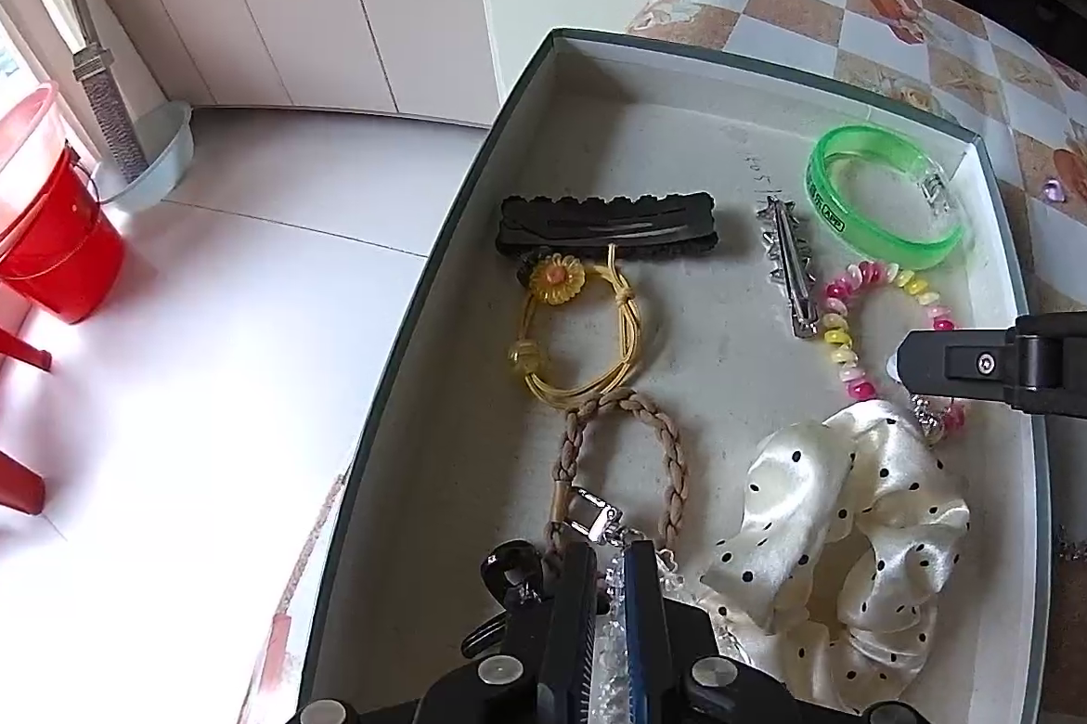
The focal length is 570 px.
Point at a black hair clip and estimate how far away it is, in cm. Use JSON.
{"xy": [608, 224], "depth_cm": 19.8}
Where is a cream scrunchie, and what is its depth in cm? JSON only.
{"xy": [849, 558], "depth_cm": 13.5}
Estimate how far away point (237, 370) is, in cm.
81.3
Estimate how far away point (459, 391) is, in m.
0.18
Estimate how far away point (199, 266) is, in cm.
89.0
